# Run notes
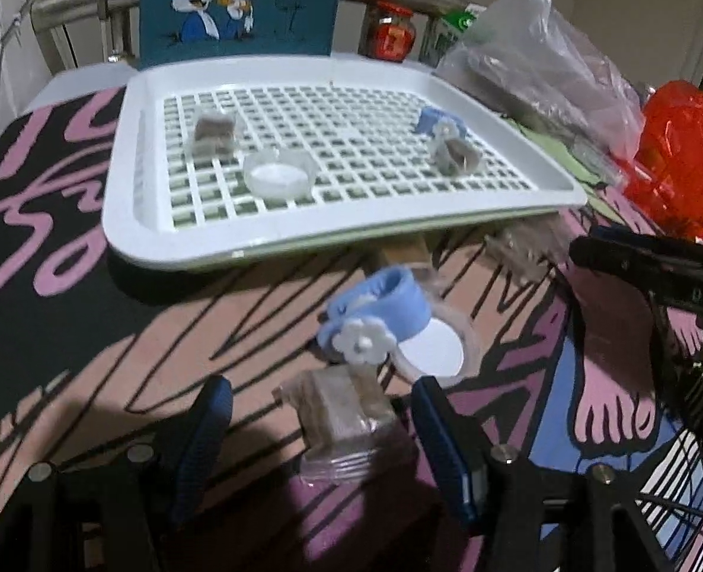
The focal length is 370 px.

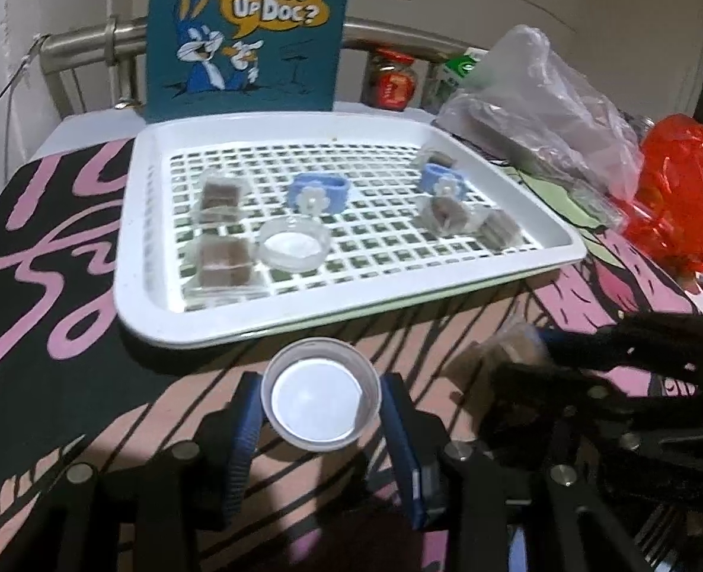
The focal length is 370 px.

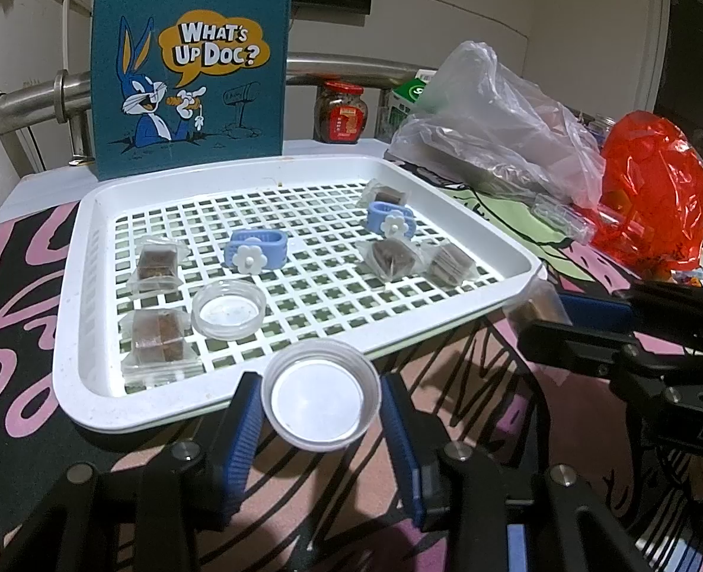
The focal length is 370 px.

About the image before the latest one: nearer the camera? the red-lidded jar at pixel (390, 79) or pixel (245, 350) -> Pixel (245, 350)
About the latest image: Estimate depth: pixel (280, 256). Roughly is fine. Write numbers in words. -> Two hundred thirty-seven millimetres
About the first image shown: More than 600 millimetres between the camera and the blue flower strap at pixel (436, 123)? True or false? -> False
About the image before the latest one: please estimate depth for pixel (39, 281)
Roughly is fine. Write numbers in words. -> One hundred sixty-two millimetres
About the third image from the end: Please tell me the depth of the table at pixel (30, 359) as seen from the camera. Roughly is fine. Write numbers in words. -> One hundred seven millimetres
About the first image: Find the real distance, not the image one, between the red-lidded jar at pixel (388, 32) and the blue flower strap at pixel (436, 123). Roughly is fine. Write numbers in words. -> Three hundred thirty-three millimetres
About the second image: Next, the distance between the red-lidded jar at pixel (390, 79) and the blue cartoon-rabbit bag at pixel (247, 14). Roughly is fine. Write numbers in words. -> Two hundred fifty-four millimetres
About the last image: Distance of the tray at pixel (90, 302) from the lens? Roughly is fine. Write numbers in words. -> One hundred sixty-eight millimetres
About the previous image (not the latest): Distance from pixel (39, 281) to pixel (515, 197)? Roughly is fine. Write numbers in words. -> Three hundred seventy-six millimetres
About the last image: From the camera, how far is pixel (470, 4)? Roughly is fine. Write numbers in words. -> One thousand six hundred twenty-three millimetres
